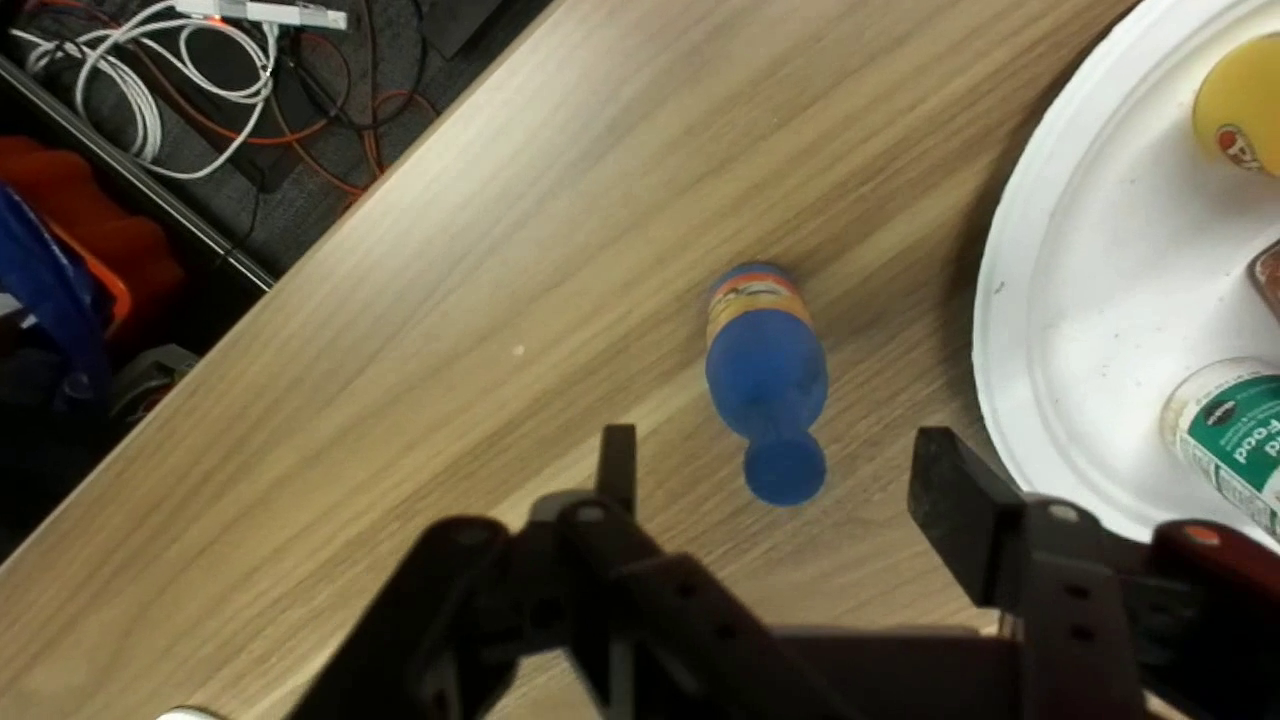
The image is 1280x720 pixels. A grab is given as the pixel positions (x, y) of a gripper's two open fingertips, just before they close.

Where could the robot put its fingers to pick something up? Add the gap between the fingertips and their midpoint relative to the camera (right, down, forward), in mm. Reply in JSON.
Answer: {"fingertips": [[687, 405], [857, 382]], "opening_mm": 41, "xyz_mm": [31, 7, 179]}

